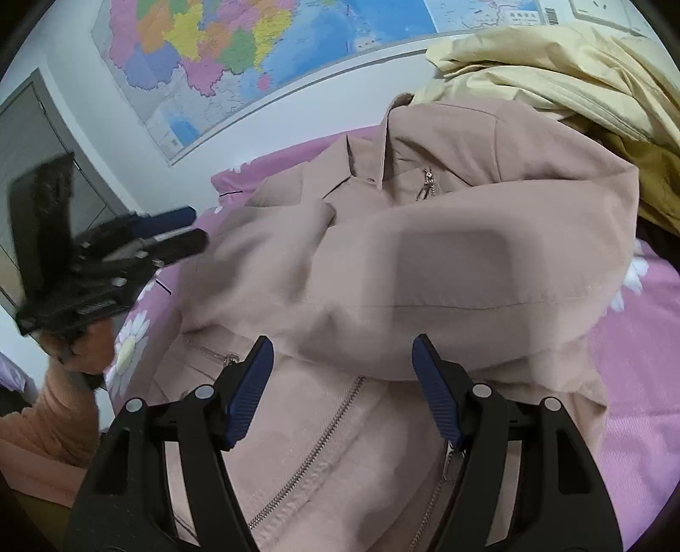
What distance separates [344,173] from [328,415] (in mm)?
258

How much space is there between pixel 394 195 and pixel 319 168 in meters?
0.12

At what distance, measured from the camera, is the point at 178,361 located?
0.877ft

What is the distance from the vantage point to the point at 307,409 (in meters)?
0.15

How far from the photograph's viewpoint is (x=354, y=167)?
1.024 ft

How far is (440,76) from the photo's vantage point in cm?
23.0

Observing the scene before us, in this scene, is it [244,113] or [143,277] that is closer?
[143,277]

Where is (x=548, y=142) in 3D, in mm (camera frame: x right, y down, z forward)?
(121, -77, 103)

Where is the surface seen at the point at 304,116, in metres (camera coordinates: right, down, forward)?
(-0.060, -0.251, 0.360)

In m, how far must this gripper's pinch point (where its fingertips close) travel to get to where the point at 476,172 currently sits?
0.14

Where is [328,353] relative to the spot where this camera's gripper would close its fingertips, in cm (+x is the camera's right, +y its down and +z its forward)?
(-1.0, 1.5, 3.8)

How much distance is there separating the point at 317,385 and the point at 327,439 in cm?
3.7

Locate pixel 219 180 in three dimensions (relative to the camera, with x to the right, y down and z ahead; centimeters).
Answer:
(-30.5, -23.4, 57.2)

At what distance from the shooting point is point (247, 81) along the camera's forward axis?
12.84 inches

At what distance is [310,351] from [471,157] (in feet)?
0.57

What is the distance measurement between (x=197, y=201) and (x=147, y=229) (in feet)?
2.26

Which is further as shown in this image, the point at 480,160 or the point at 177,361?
the point at 177,361

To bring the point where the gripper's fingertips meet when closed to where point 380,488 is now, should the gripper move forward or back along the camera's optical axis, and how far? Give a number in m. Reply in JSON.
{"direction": "back", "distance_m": 0.024}

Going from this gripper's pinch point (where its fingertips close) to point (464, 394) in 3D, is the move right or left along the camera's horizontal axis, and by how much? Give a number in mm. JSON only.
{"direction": "right", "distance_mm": 37}

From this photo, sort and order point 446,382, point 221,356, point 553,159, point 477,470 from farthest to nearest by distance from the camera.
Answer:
point 221,356
point 553,159
point 446,382
point 477,470

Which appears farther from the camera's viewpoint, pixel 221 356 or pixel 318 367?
pixel 221 356

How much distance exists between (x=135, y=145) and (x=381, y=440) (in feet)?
3.32

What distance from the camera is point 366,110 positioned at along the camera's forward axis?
0.31 metres

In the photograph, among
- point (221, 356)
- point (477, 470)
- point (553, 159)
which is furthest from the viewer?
point (221, 356)

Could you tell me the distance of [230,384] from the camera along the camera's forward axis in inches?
2.97

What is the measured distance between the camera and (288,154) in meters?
0.42

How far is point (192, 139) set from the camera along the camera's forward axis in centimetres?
49.5
